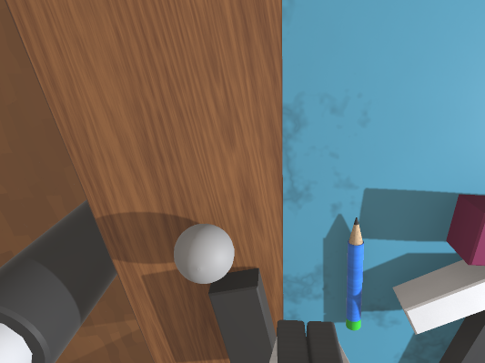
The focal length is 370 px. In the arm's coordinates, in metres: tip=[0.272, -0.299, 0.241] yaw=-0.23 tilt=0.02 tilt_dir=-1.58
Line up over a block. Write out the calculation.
Block: pixel (244, 322)
Where the gripper would land: (285, 171)
Error right in the picture ≈ -0.026 m
Error up in the picture ≈ -0.103 m
Picture right, in the arm's axes = (cos(yaw), sin(yaw)) = (cos(-0.23), sin(-0.23)) = (0.974, -0.228)
Picture up, in the arm's axes = (-sin(yaw), cos(yaw)) = (0.228, 0.974)
Move = error right × picture right + error up × picture up = -0.026 × (0.974, -0.228) + (-0.103) × (0.228, 0.974) = (-0.049, -0.094) m
Target = tip + move = (0.272, -0.299) + (-0.049, -0.094) = (0.223, -0.393) m
Length of the move = √((-0.049)² + (-0.094)²) = 0.106 m
Lined up before moving (within 0.02 m)? 0.106 ≥ 0.02, so no
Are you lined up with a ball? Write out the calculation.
Ball: pixel (204, 253)
Where the gripper would land: (285, 171)
Error right in the picture ≈ -0.050 m
Error up in the picture ≈ -0.041 m
Picture right, in the arm's axes = (cos(yaw), sin(yaw)) = (cos(-0.23), sin(-0.23)) = (0.974, -0.228)
Picture up, in the arm's axes = (-sin(yaw), cos(yaw)) = (0.228, 0.974)
Move = error right × picture right + error up × picture up = -0.050 × (0.974, -0.228) + (-0.041) × (0.228, 0.974) = (-0.058, -0.029) m
Target = tip + move = (0.272, -0.299) + (-0.058, -0.029) = (0.214, -0.328) m
Length of the move = √((-0.058)² + (-0.029)²) = 0.065 m
Lined up (within 0.02 m)? 0.065 ≥ 0.02, so no
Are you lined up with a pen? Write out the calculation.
Pen: pixel (354, 277)
Where the gripper would land: (285, 171)
Error right in the picture ≈ 0.050 m
Error up in the picture ≈ -0.073 m
Picture right, in the arm's axes = (cos(yaw), sin(yaw)) = (cos(-0.23), sin(-0.23)) = (0.974, -0.228)
Picture up, in the arm's axes = (-sin(yaw), cos(yaw)) = (0.228, 0.974)
Move = error right × picture right + error up × picture up = 0.050 × (0.974, -0.228) + (-0.073) × (0.228, 0.974) = (0.032, -0.083) m
Target = tip + move = (0.272, -0.299) + (0.032, -0.083) = (0.304, -0.382) m
Length of the move = √(0.032² + (-0.083)²) = 0.089 m
Lined up (within 0.02 m)? 0.089 ≥ 0.02, so no
